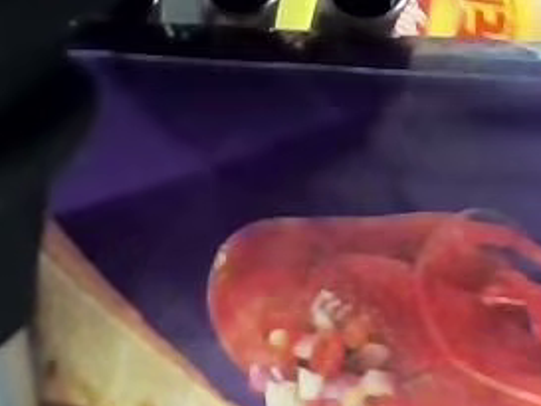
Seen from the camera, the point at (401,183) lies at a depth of 9cm.
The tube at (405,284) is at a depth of 9cm.
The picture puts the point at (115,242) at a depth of 8cm.
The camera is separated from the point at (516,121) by 9cm.
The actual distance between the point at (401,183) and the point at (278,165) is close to 2cm.
